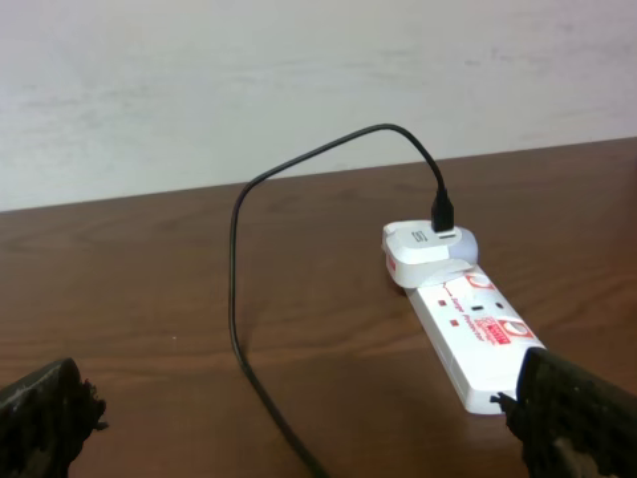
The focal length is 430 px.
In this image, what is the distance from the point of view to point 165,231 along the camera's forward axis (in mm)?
506

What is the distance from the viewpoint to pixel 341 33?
0.531 m

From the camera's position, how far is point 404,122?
599 millimetres

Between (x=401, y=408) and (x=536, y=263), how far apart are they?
0.695 feet

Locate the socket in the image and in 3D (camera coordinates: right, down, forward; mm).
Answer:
[467,319], at (106, 57, 314)

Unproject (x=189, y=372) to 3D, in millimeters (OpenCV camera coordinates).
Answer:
(-97, 100, 317)

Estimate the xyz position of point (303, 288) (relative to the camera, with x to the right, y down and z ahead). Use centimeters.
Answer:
(-1.5, 4.5, 39.4)

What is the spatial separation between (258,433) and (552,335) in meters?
0.226

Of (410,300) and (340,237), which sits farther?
(340,237)

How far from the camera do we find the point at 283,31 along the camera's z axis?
0.520m

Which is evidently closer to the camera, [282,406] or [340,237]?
[282,406]

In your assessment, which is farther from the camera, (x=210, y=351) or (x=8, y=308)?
(x=8, y=308)

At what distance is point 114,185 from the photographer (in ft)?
1.927

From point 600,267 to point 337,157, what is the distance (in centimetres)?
34.1

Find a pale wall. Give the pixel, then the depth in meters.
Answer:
(203, 93), 0.543 meters

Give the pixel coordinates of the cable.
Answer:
(232, 267)

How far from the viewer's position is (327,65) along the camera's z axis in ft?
1.797

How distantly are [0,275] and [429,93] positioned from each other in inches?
22.26

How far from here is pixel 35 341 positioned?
0.355 meters

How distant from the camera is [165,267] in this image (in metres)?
0.441

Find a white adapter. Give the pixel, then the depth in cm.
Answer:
[421,246], 34.3 cm
